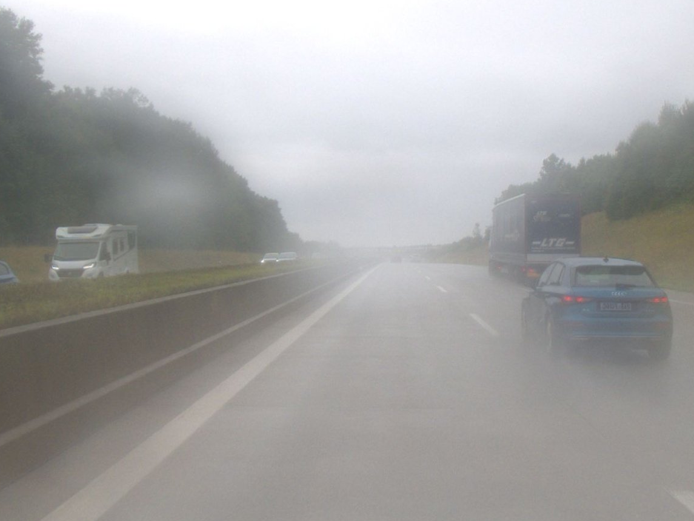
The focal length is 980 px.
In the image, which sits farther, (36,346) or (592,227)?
(592,227)

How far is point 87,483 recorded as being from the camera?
6.44m

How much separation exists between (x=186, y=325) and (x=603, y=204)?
33.7m

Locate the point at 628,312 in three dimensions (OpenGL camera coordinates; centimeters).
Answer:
(346, -62, -1186)

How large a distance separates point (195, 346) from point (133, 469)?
5.58m

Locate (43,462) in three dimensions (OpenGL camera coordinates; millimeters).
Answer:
(-2085, -1325, -6939)

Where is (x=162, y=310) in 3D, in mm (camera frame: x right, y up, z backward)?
(-2012, -515, -10887)

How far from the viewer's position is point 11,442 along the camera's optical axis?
21.5ft

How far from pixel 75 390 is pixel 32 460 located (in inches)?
49.0

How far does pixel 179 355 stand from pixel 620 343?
5.31 meters

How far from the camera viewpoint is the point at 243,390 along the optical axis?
10.9 metres

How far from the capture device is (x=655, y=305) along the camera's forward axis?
11.8 m

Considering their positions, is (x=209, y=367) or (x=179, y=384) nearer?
(x=179, y=384)

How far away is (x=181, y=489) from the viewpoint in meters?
6.43

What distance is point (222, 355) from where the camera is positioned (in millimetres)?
13940

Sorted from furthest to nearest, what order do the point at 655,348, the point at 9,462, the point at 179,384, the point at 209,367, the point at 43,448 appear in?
the point at 209,367, the point at 655,348, the point at 179,384, the point at 43,448, the point at 9,462

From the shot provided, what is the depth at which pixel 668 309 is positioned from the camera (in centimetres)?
1184

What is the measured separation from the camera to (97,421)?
8260 mm

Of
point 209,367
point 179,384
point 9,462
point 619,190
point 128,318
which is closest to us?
point 9,462

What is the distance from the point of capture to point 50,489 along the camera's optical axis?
643 cm

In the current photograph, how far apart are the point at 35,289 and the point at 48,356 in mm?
7307

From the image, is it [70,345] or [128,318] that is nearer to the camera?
[70,345]

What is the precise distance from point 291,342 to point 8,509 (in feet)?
32.9
